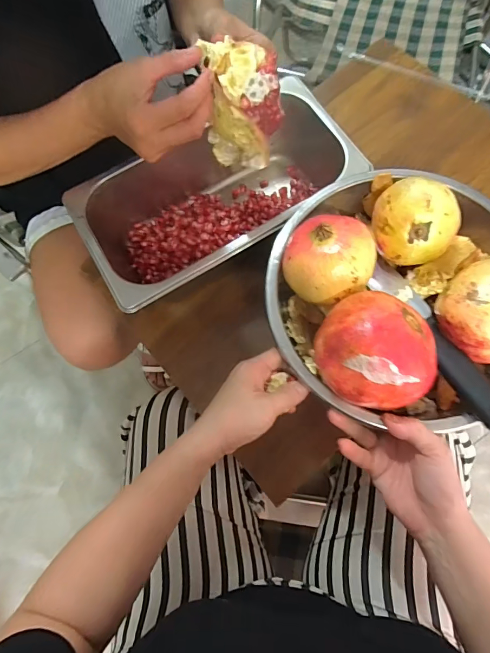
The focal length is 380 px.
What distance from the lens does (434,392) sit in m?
0.391

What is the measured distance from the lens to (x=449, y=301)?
0.348 meters

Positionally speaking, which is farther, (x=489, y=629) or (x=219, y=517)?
(x=219, y=517)

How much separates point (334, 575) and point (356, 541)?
51 millimetres

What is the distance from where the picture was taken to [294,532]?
553 mm

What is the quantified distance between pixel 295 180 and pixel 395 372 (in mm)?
343

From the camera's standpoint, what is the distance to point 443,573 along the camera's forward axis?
309 millimetres

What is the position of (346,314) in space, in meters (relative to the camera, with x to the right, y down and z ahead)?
(0.086, -0.010, 0.322)

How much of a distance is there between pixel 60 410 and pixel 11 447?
0.523 ft

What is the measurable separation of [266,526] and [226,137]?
0.505 metres

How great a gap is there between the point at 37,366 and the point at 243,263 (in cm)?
72.9

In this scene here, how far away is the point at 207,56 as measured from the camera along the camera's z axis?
1.046ft

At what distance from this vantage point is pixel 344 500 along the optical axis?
0.472m

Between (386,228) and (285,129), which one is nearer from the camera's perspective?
(386,228)

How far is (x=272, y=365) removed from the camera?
37.1 centimetres

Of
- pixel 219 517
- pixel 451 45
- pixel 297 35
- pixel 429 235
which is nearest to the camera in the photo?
pixel 429 235

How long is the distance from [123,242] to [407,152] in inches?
16.62

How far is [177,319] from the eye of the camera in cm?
47.6

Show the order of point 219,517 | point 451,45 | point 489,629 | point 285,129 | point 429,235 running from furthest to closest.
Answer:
point 451,45 → point 285,129 → point 219,517 → point 429,235 → point 489,629

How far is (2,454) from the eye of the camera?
0.957 metres

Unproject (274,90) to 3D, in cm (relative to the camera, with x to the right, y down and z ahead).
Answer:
(2.7, -20.9, 33.4)

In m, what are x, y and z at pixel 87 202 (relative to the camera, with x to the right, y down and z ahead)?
(-0.178, -0.140, 0.434)
